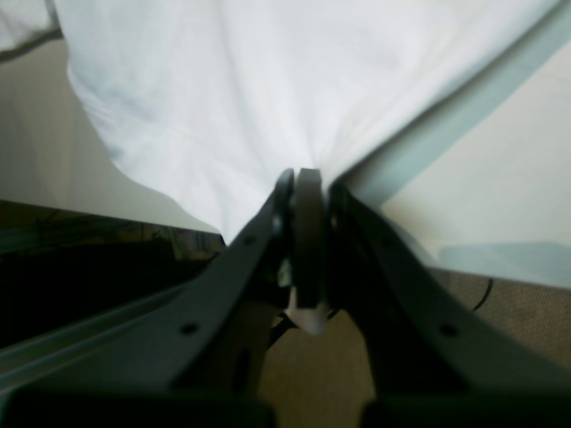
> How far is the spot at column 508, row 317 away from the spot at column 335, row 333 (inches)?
19.4
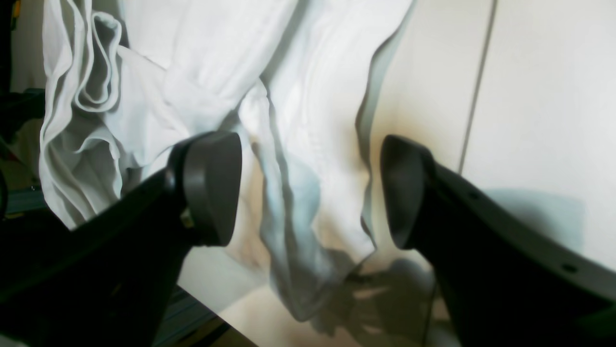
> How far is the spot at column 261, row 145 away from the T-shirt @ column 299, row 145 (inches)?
0.9
